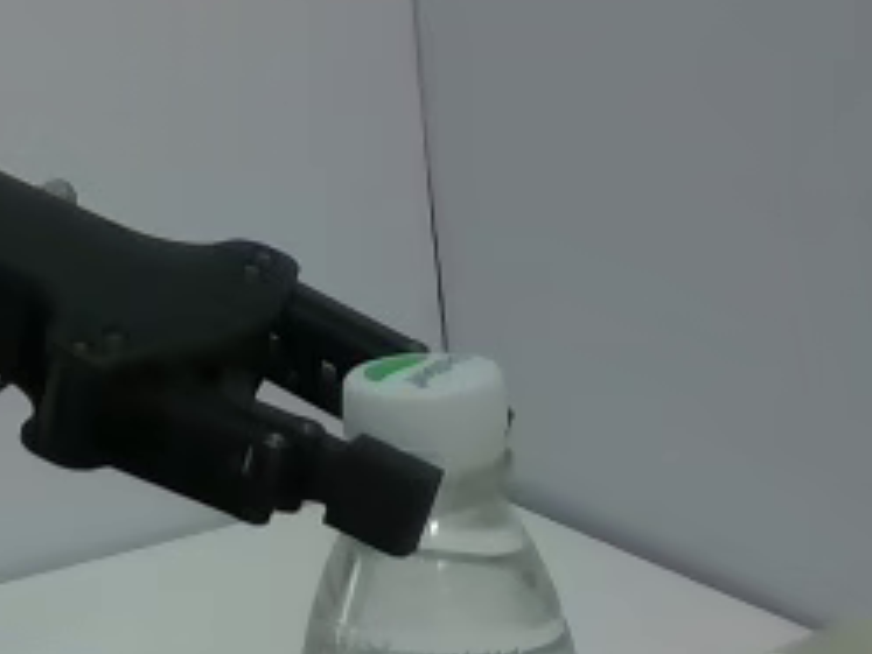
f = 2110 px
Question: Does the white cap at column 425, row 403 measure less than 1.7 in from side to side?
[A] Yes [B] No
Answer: [A]

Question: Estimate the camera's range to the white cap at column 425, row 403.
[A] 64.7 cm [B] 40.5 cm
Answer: [B]

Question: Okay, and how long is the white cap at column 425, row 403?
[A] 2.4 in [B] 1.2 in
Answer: [B]

